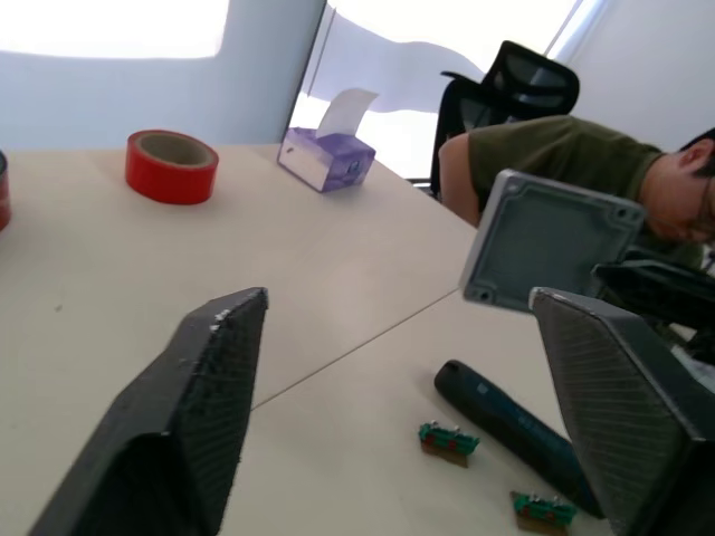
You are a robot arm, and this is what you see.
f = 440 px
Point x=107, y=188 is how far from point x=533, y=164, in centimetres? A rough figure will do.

74 centimetres

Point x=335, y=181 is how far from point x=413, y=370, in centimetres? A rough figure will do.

36 centimetres

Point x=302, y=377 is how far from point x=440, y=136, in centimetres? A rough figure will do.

87 centimetres

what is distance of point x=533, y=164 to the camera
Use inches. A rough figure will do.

34 inches

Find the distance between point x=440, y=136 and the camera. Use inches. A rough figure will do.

43 inches

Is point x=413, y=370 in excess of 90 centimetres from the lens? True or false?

false

